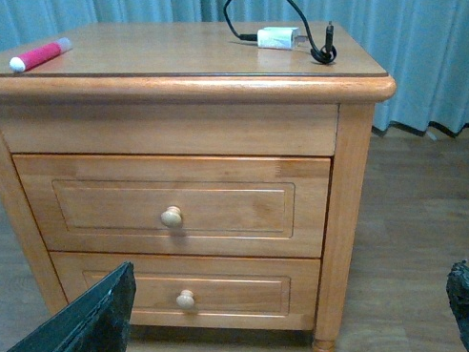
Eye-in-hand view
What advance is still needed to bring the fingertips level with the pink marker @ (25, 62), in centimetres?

32.7 cm

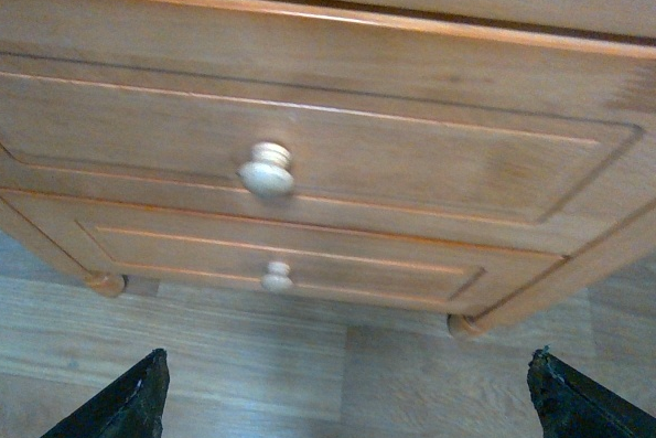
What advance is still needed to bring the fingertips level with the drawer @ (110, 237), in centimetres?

22.1 cm

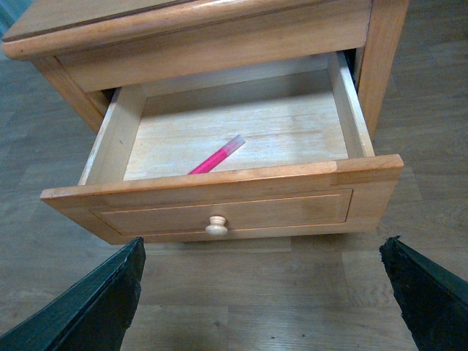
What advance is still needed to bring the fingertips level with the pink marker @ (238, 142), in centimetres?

32.7 cm

